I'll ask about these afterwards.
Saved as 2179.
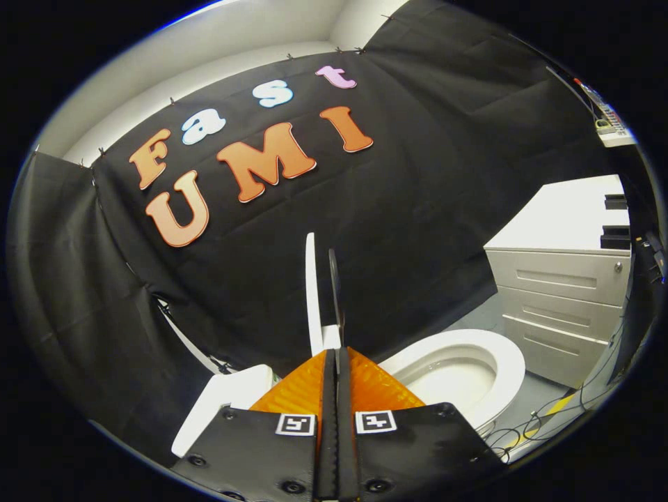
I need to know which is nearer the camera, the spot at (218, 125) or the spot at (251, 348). spot at (218, 125)
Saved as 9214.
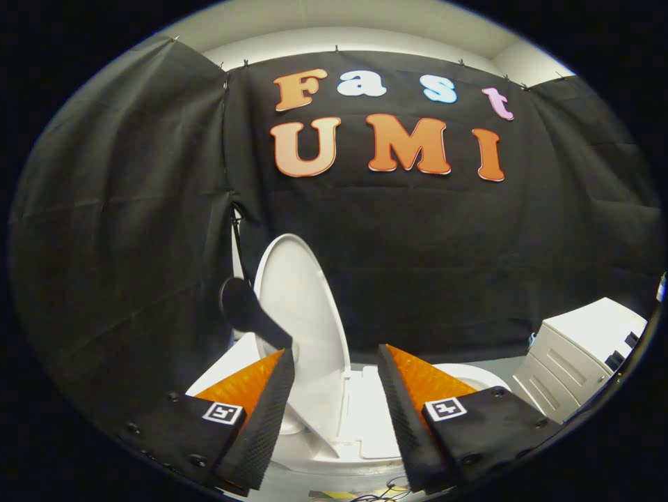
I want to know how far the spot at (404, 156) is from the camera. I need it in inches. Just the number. 35.6
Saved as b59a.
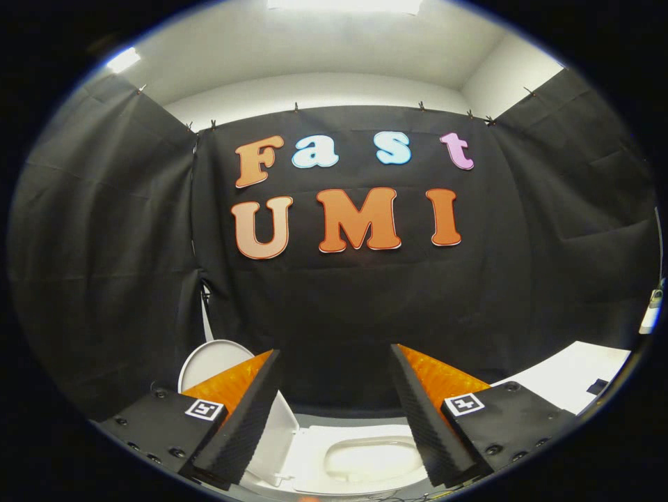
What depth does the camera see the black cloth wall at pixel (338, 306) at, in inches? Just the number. 40.5
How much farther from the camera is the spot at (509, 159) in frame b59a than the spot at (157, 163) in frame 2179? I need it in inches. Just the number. 8.1
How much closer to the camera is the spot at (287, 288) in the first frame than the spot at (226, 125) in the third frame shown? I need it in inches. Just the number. 6.0
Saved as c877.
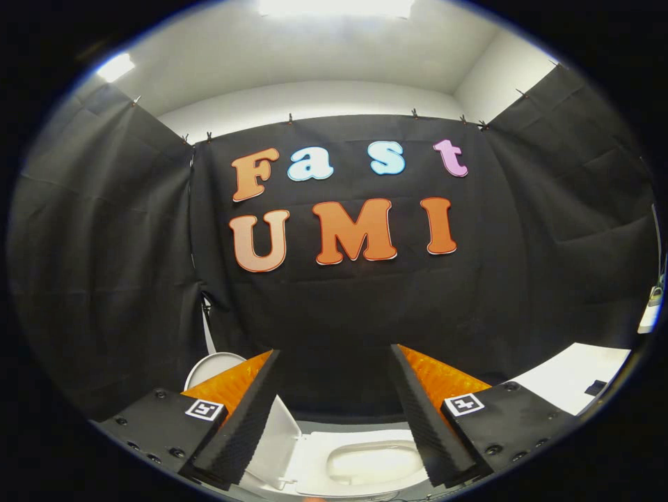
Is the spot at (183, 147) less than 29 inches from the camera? No
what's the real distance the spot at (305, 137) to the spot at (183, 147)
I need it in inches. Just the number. 31.8
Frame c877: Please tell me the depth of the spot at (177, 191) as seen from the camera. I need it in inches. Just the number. 41.6
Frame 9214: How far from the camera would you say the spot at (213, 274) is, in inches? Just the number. 37.9
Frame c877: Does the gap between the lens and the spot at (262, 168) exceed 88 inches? No
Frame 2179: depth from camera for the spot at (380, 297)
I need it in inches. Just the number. 42.4
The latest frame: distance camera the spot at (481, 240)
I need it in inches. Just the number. 41.1
